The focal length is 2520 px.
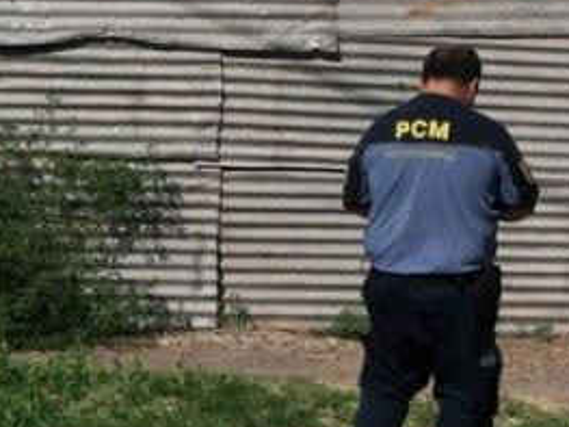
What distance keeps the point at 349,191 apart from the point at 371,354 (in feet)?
1.80

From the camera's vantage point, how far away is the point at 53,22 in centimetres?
1248

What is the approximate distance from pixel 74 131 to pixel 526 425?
322 cm

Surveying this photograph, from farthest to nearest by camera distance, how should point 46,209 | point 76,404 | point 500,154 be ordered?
point 46,209
point 76,404
point 500,154

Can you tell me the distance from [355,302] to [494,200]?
14.3 feet

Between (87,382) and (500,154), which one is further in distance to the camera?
(87,382)

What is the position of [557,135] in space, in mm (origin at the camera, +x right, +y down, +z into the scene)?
(1347, -385, 12404)

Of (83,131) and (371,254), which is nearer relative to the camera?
(371,254)

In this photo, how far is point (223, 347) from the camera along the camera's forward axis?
12.3 meters

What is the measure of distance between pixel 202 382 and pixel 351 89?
232 centimetres

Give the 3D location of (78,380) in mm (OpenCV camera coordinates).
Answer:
(-859, 697, 10620)

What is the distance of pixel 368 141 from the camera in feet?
27.7

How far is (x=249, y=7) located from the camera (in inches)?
490

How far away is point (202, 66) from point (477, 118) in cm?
429

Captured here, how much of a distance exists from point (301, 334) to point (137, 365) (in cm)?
156

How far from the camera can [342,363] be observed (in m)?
12.0

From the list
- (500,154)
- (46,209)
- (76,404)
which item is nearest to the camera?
(500,154)

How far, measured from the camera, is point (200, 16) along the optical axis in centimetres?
1245

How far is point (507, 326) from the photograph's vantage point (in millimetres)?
12538

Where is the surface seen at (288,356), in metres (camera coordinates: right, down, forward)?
(0.02, 0.69, 12.16)

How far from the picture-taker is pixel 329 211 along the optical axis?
12515 mm

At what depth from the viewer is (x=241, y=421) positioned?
997 centimetres

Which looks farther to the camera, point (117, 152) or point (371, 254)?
point (117, 152)
